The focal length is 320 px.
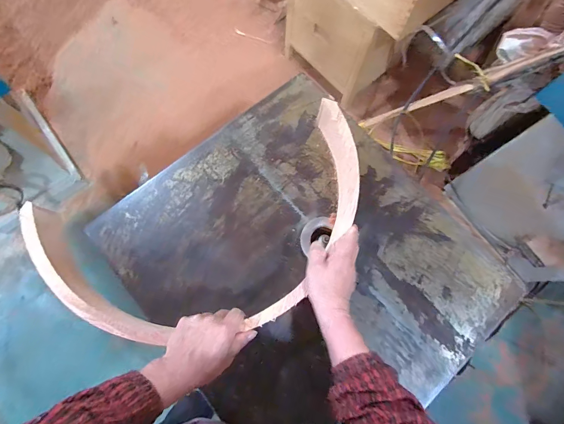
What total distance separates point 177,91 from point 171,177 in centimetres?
121.8

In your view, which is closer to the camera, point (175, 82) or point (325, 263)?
point (325, 263)

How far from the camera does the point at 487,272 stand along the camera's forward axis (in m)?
0.61

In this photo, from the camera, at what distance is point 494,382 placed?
4.359 feet

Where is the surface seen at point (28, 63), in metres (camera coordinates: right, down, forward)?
(-1.242, -0.728, 1.563)

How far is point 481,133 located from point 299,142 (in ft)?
3.19

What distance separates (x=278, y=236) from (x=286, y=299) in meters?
0.14

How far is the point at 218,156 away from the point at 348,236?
1.046ft

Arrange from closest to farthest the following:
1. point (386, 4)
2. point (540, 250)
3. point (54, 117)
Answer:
point (386, 4)
point (540, 250)
point (54, 117)

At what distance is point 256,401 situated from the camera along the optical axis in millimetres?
539

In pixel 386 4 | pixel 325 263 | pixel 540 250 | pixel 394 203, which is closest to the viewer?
pixel 325 263

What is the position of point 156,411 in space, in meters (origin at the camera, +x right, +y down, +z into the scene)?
(-0.153, 0.244, 0.390)

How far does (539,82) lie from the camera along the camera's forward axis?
93.2 cm

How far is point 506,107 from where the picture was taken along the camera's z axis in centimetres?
108.7

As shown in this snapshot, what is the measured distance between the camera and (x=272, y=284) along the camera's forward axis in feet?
1.90

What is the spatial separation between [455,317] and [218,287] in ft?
1.43

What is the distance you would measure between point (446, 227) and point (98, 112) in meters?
1.69

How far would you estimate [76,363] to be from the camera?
1.30 meters

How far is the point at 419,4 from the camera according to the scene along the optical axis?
96.7 centimetres

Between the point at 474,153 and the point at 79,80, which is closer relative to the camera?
the point at 474,153

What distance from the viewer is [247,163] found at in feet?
2.16

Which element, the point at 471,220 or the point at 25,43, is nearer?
the point at 471,220

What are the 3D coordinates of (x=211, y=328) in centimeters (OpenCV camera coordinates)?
(-10.0, 16.7, 45.6)
